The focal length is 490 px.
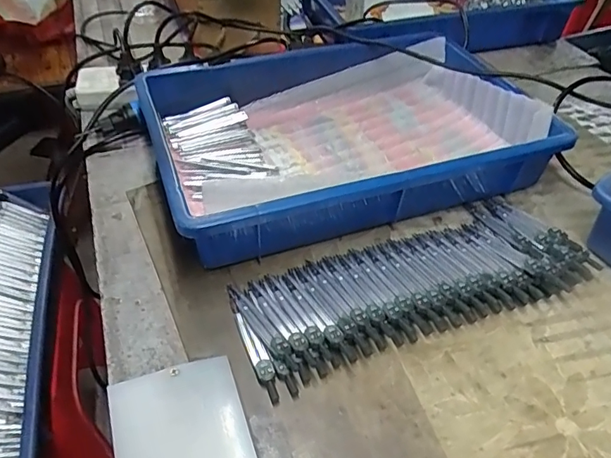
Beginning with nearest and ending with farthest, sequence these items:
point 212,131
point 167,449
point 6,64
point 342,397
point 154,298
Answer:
point 167,449 < point 342,397 < point 154,298 < point 212,131 < point 6,64

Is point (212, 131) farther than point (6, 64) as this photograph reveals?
No

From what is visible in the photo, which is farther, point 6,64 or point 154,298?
point 6,64

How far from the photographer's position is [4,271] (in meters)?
0.600

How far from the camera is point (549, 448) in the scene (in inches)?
14.34

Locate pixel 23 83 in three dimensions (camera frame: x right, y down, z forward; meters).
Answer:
(-0.482, -0.249, 0.844)

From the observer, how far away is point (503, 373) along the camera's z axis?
0.407 metres

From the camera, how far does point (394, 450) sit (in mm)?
362

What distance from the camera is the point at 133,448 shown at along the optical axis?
13.60 inches

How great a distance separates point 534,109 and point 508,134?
66 millimetres

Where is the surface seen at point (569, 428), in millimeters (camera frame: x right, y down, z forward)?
(200, 152, 375)

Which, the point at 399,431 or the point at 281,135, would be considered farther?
the point at 281,135

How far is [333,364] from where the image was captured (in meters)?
0.401

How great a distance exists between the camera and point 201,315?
43.7 cm

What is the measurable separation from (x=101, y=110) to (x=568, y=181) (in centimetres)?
55.5

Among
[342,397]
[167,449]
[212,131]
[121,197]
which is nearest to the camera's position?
[167,449]

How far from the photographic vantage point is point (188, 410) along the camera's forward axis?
1.197 feet

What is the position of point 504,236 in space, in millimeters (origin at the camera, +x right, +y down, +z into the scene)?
(200, 8, 497)

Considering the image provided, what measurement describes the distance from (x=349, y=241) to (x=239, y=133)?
20.6 centimetres

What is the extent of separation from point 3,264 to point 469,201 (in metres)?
0.559

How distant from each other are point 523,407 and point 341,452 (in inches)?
5.86

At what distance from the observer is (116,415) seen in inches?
14.23

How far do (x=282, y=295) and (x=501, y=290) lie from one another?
199 mm
